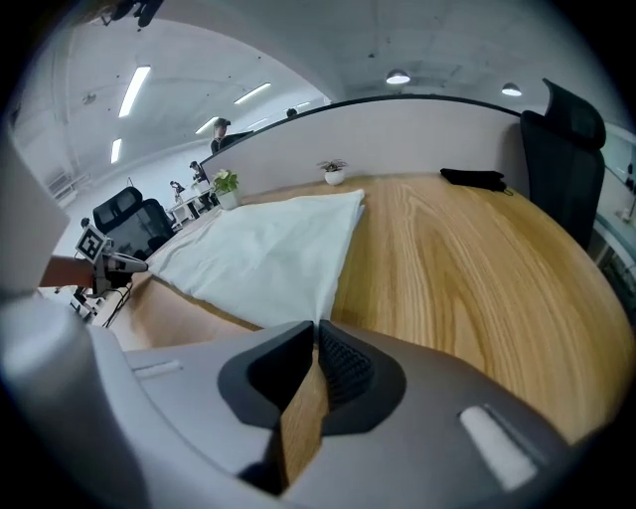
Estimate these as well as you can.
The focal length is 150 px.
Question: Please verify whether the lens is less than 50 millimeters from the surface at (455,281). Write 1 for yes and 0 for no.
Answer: 0

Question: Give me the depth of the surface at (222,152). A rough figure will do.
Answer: 548 millimeters

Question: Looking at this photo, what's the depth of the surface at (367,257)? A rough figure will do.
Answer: 170 millimeters

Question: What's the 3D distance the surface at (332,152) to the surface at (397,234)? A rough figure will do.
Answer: 416 millimeters

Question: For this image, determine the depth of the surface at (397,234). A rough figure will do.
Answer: 192 millimeters

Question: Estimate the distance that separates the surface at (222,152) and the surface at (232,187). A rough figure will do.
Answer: 280 millimeters

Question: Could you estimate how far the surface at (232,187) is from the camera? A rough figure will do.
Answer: 460 millimeters

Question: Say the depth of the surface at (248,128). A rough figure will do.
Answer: 3928 millimeters

